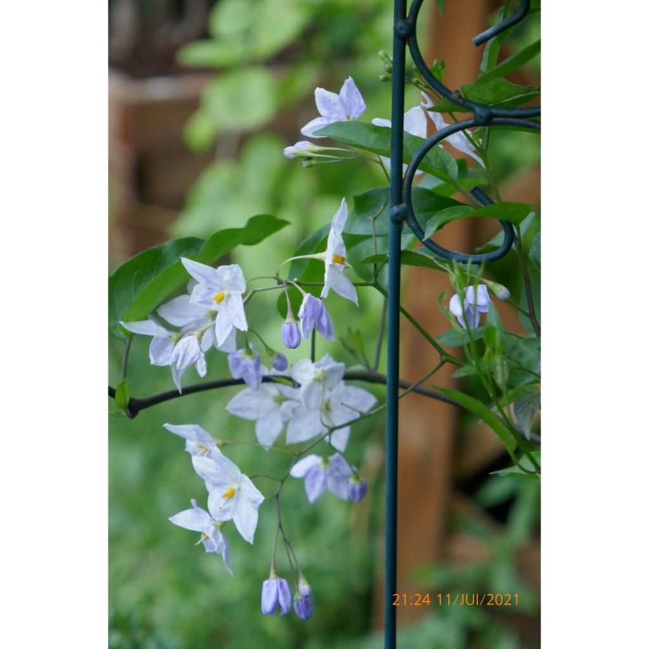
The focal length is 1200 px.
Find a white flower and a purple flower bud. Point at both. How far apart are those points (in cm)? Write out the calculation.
White flower: at (338, 260), depth ≈ 34.8 cm
Purple flower bud: at (315, 317), depth ≈ 34.6 cm
Difference across the image ≈ 1.8 cm
Depth difference = 34.8 − 34.6 = 0.2 cm
Straight-line distance = √(difference across the image² + depth difference²) = √(1.8² + 0.2²) = 1.8 cm
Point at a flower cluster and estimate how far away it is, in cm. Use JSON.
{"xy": [220, 494], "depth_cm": 36.3}
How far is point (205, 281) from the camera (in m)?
0.36
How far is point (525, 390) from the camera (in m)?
0.36
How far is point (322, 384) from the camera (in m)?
0.38
